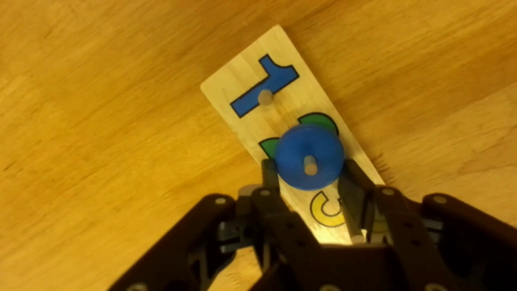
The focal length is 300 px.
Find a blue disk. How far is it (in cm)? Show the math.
Position in the image: (307, 140)
Opposite edges: (276, 148), (342, 166)
Span in pixels = sqrt((342 - 276)^2 + (166 - 148)^2) = 68 px
Physical span ≈ 3.7 cm
Distance = focal length * physical span / span in pixels = 300 * 3.7 / 68 = 16.3 cm
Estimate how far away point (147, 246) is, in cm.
22.2
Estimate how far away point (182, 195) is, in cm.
20.4
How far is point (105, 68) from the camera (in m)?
0.177
